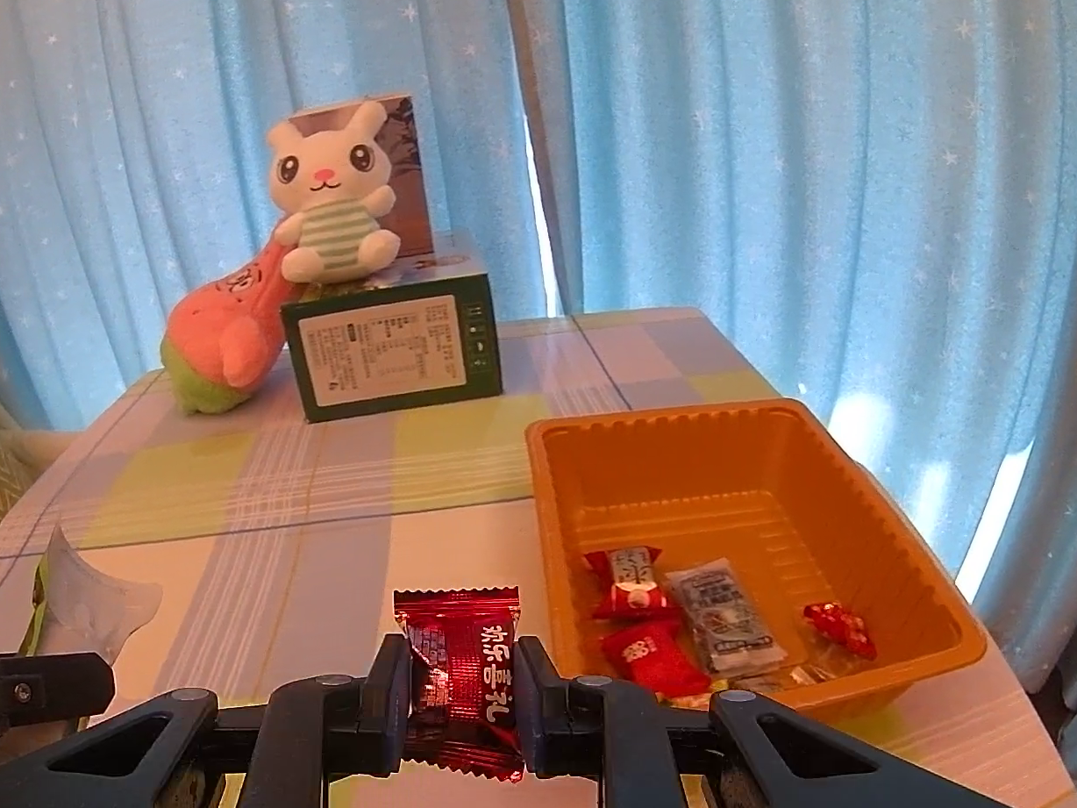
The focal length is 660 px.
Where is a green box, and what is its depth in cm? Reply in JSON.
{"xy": [406, 338], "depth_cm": 62.7}
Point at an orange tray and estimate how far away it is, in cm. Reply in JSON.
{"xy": [752, 484], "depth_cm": 47.2}
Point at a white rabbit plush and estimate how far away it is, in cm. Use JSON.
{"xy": [328, 179], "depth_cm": 57.6}
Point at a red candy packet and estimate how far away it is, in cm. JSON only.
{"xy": [645, 650], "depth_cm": 33.5}
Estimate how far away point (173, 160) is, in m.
0.88
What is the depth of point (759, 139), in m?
0.71
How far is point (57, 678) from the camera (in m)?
0.14
